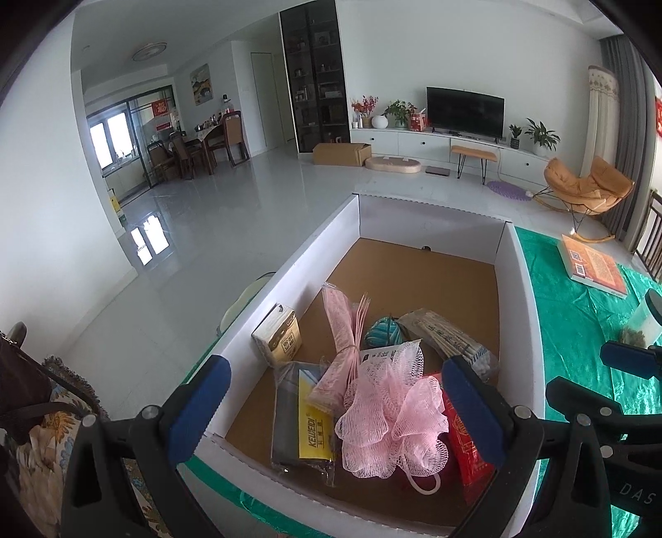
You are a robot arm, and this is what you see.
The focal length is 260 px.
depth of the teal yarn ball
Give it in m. Approximately 0.299 m
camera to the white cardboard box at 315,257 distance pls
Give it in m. Approximately 0.360 m
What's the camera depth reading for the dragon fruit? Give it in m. Dragon fruit not visible
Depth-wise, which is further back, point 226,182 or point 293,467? Point 226,182
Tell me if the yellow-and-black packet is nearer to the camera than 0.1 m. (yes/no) No
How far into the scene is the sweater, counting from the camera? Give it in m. Sweater not visible
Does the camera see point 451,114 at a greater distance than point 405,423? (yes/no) Yes
